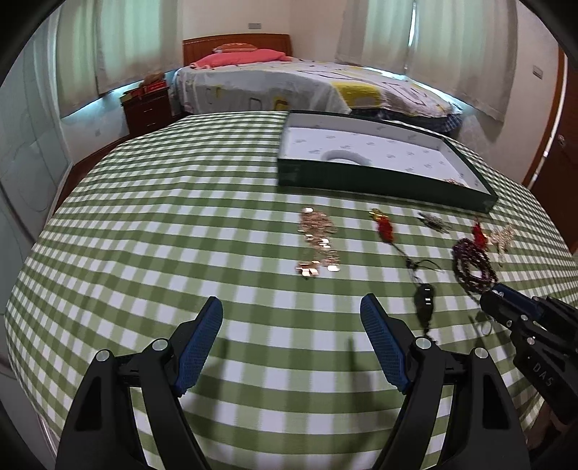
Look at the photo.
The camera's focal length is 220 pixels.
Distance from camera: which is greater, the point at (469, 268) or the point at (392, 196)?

The point at (392, 196)

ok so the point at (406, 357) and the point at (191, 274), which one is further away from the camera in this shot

The point at (191, 274)

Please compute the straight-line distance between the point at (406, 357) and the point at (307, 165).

0.199 m

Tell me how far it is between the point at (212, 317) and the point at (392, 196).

0.235 m

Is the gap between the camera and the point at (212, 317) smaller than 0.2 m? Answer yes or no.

Yes

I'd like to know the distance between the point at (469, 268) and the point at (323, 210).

0.172 m

